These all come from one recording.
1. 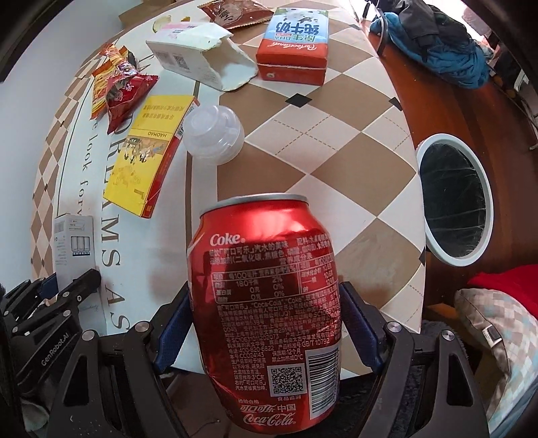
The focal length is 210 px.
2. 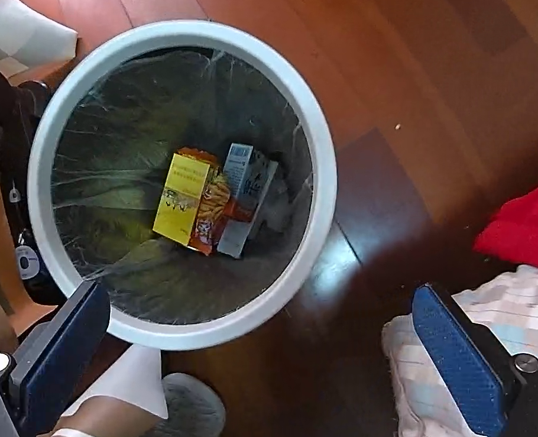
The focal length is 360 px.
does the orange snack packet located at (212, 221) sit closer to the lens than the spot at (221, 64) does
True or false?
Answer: False.
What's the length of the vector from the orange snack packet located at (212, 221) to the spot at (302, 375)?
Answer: 268 mm.
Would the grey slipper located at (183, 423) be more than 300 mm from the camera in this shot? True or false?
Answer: True.
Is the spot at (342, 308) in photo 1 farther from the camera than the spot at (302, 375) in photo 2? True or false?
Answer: False.
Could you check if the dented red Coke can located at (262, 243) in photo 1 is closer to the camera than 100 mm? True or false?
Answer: True.
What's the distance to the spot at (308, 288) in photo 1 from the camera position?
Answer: 72 mm.
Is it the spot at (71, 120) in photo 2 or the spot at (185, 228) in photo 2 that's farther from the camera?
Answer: The spot at (185, 228) in photo 2.
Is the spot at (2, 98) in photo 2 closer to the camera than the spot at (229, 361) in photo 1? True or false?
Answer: False.
